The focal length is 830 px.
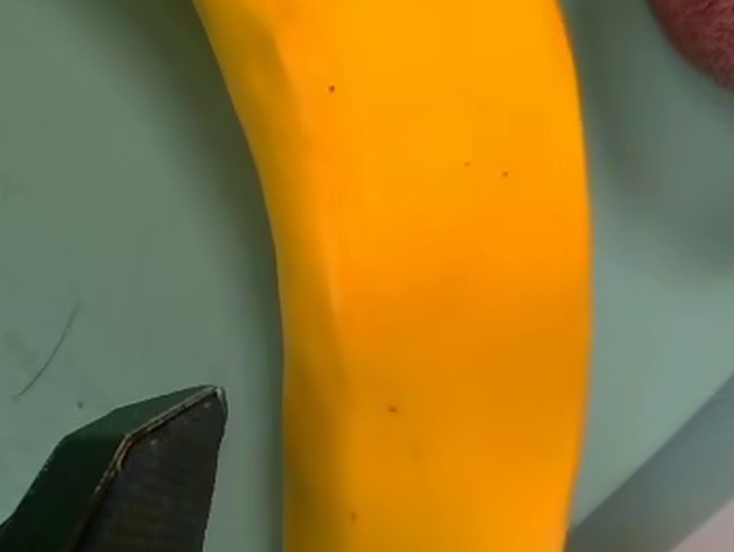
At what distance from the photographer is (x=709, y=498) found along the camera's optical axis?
135 mm

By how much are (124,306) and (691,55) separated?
0.280 feet

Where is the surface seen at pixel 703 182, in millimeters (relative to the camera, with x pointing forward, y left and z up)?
(129, -53, 15)

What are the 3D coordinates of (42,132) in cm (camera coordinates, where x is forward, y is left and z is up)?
(10.1, 3.8, 1.6)

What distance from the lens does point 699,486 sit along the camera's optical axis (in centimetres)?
13.4

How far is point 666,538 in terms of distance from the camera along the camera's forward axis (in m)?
0.133

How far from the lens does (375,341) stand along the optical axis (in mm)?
88

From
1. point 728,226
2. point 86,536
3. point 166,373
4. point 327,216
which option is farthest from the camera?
point 728,226

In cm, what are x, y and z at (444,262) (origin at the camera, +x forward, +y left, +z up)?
(8.8, -0.8, 0.1)

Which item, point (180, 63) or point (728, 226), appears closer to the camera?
point (180, 63)

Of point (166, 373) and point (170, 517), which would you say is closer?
point (170, 517)

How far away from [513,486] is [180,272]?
0.049 metres

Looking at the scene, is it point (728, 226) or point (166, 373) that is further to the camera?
point (728, 226)

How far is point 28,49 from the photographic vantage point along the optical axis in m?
0.100

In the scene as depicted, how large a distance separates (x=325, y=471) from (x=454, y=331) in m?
0.021

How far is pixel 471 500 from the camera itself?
0.308ft

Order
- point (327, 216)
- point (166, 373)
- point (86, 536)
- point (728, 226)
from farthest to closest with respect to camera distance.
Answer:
point (728, 226)
point (166, 373)
point (327, 216)
point (86, 536)

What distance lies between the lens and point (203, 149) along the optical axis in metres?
0.106

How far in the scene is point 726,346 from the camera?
13.3 cm

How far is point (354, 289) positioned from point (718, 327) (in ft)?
0.245

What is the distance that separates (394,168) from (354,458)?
0.032m

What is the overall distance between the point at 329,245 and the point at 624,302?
2.35 inches

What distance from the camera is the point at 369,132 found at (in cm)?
8.5
